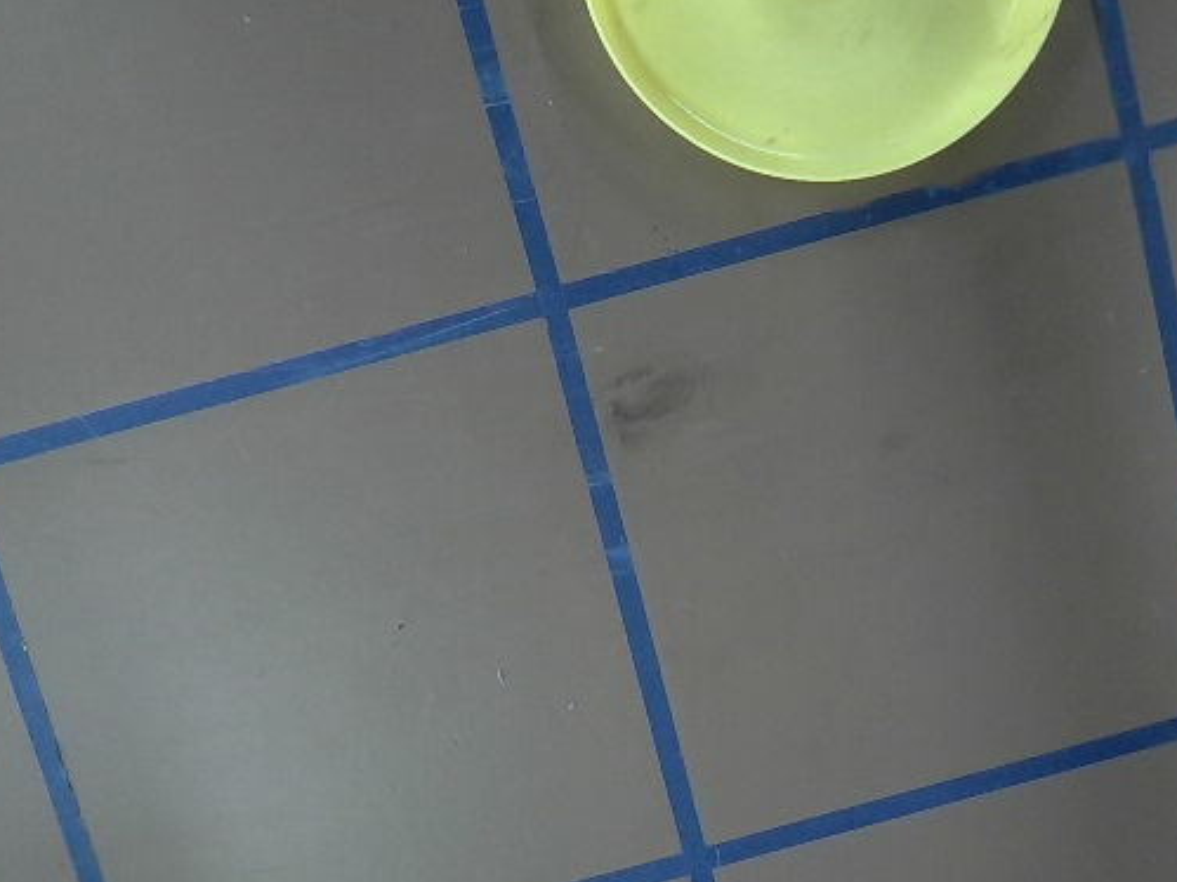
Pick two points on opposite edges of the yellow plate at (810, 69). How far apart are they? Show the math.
Real size ≈ 15.2 cm
Edges: (619, 69), (1024, 69)
Size in the image = 1024 - 619 = 405 px
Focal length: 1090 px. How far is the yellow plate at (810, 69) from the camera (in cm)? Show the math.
Distance = focal length · real size / size in the image = 1090 · 15.2 / 405 = 40.9 cm
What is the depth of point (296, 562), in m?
0.437
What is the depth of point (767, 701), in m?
0.452
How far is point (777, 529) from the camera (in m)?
0.443
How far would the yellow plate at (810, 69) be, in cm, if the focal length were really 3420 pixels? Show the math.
Distance = focal length · real size / size in the image = 3420 · 15.2 / 405 = 128.4 cm
